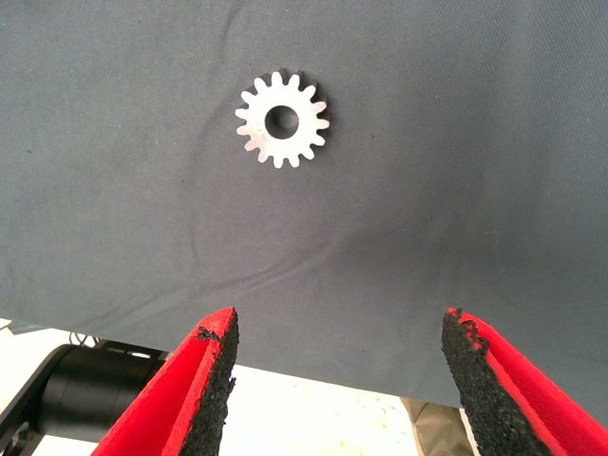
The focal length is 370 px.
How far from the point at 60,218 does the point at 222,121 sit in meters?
0.122

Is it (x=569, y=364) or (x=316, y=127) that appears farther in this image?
(x=569, y=364)

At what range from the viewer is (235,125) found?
188 mm

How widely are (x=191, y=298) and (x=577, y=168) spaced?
0.240m

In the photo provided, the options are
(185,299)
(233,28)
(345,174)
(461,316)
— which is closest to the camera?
(461,316)

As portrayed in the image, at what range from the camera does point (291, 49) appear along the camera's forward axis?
0.171 metres

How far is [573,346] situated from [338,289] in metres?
0.165

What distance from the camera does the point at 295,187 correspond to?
0.203 meters

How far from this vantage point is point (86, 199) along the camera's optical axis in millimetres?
213

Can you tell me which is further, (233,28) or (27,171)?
(27,171)

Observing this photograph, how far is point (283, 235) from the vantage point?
0.717 ft

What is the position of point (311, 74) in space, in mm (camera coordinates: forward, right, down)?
(175, 1, -71)

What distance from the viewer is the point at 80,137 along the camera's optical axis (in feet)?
0.641

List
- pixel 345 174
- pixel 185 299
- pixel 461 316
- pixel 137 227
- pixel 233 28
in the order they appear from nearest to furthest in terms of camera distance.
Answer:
pixel 461 316 → pixel 233 28 → pixel 345 174 → pixel 137 227 → pixel 185 299

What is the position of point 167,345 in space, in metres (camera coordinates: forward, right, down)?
(0.264, -0.104, 0.089)

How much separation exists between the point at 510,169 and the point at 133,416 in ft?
0.655

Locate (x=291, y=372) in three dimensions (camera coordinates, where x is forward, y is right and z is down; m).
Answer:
(0.270, -0.014, 0.111)

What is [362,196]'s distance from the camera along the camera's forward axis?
20.4cm

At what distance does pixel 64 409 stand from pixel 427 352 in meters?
0.480

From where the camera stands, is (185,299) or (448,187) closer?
(448,187)

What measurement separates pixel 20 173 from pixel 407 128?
218 mm

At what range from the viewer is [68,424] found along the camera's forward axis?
473mm

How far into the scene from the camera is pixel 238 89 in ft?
0.590
